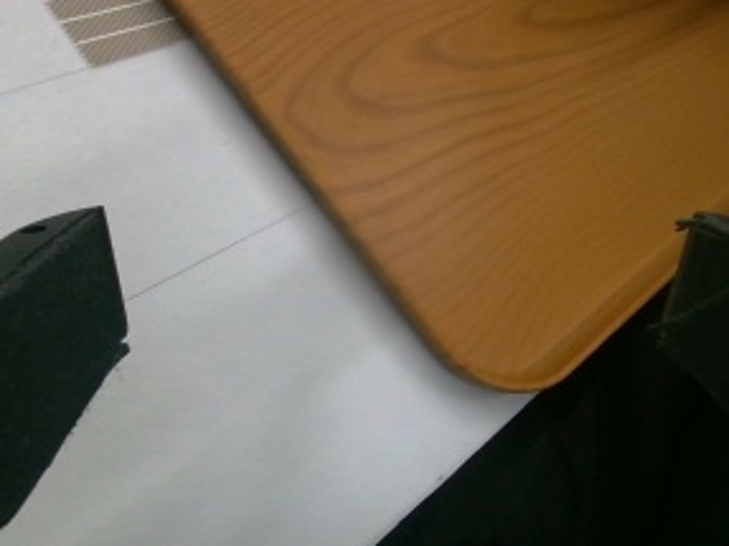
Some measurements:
Pixel [163, 115] sits 21.0 cm from the camera.
Along the camera's viewing axis, pixel [49, 107] is 19.7 cm out.
As the crow flies, pixel [491, 153] to pixel [163, 115] is 13.8 cm.
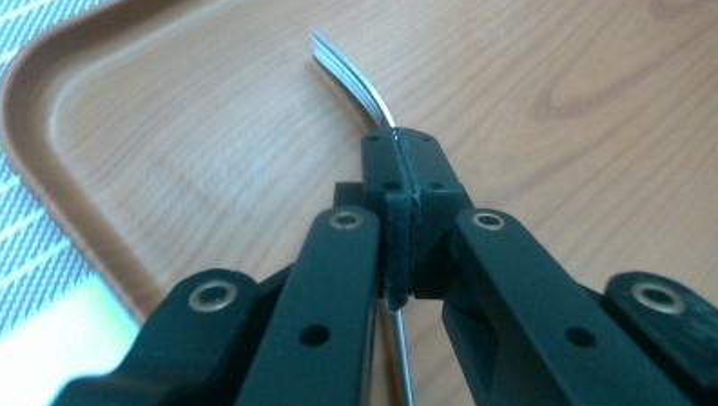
Pixel [602, 390] sits 4.6 cm from the camera.
Along the camera's viewing axis, pixel [503, 388] is 6.3 cm out.
As the crow flies, pixel [503, 388] to pixel [396, 251] is 3.5 cm.
